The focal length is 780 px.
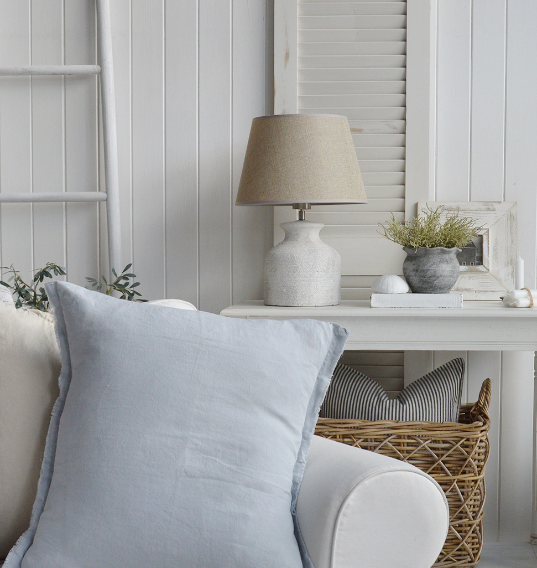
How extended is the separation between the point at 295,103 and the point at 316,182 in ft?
1.35

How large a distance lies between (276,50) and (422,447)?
1.17m

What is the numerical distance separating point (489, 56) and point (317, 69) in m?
0.49

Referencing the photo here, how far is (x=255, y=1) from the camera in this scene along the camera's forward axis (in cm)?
228

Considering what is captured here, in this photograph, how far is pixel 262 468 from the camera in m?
1.29

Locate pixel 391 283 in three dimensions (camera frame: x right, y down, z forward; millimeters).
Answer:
(313, 0, 1984)

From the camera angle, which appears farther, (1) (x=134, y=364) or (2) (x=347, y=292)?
(2) (x=347, y=292)

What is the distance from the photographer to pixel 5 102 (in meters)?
2.33

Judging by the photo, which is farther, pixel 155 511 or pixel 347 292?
pixel 347 292

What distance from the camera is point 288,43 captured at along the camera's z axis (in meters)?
2.24

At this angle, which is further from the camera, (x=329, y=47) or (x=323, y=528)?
(x=329, y=47)

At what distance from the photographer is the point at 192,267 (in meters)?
2.32

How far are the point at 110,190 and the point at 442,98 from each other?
0.98m

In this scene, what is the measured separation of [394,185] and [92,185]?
88cm

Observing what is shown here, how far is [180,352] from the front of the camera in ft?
4.43

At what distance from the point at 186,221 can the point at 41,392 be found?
0.98 m

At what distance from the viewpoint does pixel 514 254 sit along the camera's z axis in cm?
221

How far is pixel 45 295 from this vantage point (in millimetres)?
2108

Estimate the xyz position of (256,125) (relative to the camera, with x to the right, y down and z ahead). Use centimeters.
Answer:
(-3, -40, 202)

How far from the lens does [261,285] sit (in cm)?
230

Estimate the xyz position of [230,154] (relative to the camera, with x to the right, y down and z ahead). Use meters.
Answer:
(-0.11, -0.37, 2.30)
